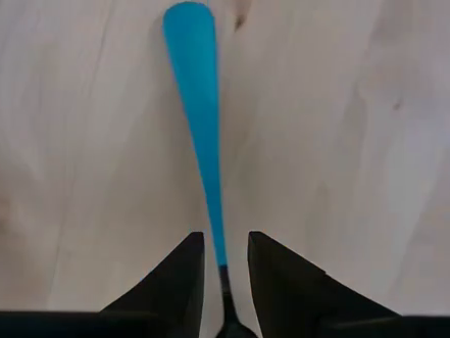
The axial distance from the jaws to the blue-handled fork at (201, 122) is 2.4 centimeters.
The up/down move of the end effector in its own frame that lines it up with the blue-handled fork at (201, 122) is 3.7 centimeters up.
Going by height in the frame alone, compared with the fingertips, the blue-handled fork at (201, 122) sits higher.
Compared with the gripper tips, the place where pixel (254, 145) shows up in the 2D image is higher.
